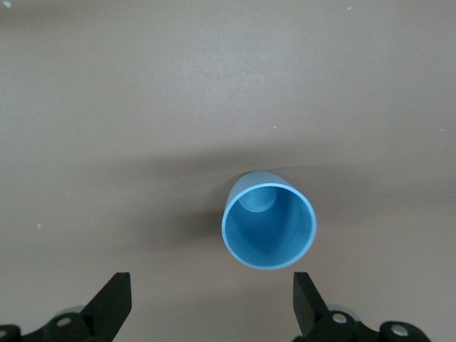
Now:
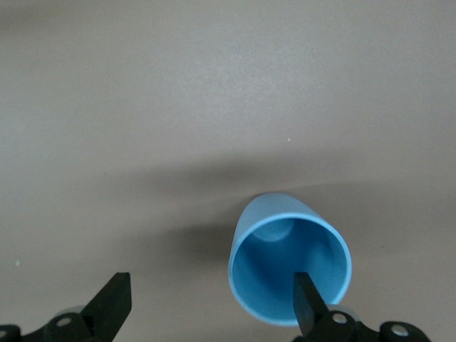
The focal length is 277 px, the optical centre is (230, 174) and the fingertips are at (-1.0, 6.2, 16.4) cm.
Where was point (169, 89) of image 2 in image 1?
[174, 80]
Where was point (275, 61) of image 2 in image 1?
[265, 60]
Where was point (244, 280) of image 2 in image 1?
[234, 238]
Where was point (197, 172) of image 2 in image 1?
[195, 153]
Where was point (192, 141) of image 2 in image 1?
[192, 125]
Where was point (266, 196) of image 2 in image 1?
[252, 174]
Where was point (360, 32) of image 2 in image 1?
[337, 38]
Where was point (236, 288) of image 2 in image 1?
[228, 242]
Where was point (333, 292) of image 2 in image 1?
[300, 247]
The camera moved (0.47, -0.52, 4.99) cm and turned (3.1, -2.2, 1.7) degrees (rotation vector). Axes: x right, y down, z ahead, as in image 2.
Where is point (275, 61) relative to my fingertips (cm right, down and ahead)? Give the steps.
In image 1: (265, 60)
Lens distortion: small
Corrected for the turn = (265, 60) rotated by (-3.1, 2.2, -1.7) degrees = (272, 75)
Parallax in y = 75 - 61 = 14 px
Pixels from centre = 75 - 174 = -99 px
Depth = (focal length · move down - pixels from centre · move ahead) / parallax = (277 · (-0.52) - (-99) · 4.99) / 14 = (-144.04 - (-494.01)) / 14 = 349.97 / 14 = 25.0 cm
Right of the camera = (x - centre x) · depth / focal length = (275 - 230) · 25.0 / 277 = 4.1 cm
Down from the camera = (y - centre y) · depth / focal length = (61 - 174) · 25.0 / 277 = -10.2 cm
Offset = (right, down, depth) - fingertips = (4.1, -10.2, 25.0) - (-1.0, 6.2, 16.4) = (5.1, -16.4, 8.6) cm
Between the fingers? no
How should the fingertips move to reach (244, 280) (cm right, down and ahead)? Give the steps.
In image 1: (234, 238)
Lens distortion: small
Corrected for the turn = (234, 238) rotated by (-3.1, 2.2, -1.7) degrees = (247, 254)
Parallax in y = 254 - 280 = -26 px
Pixels from centre = 254 - 174 = 80 px
Depth = (focal length · move down - pixels from centre · move ahead) / parallax = (277 · (-0.52) - 80 · 4.99) / (-26) = (-144.04 - 399.2) / (-26) = -543.24 / (-26) = 20.9 cm
Right of the camera = (x - centre x) · depth / focal length = (244 - 230) · 20.9 / 277 = 1.1 cm
Down from the camera = (y - centre y) · depth / focal length = (280 - 174) · 20.9 / 277 = 8.0 cm
Offset = (right, down, depth) - fingertips = (1.1, 8.0, 20.9) - (-1.0, 6.2, 16.4) = (2.1, 1.8, 4.5) cm
Between the fingers? no
